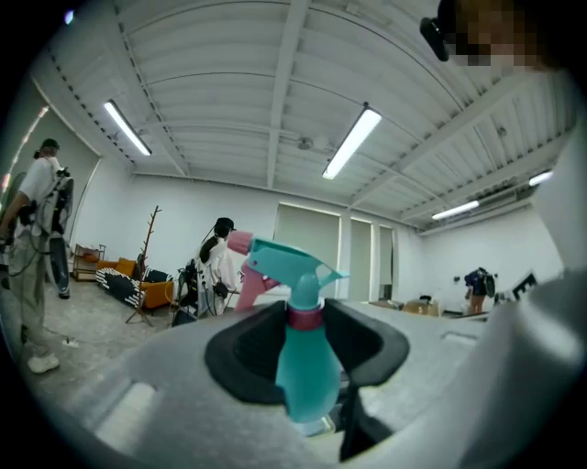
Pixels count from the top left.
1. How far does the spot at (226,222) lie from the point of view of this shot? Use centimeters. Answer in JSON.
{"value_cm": 126.4}
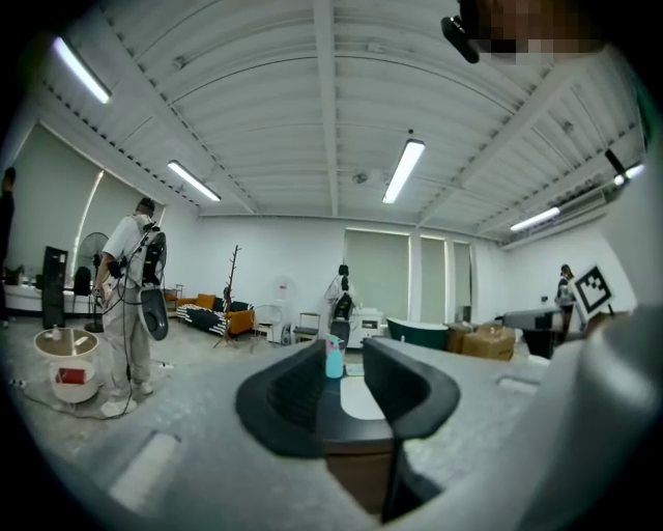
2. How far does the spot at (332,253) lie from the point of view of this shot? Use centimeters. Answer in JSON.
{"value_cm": 332.1}
